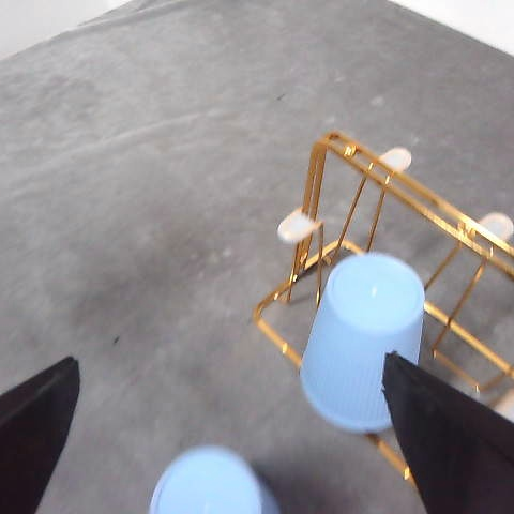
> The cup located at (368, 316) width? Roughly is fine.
about 7 cm
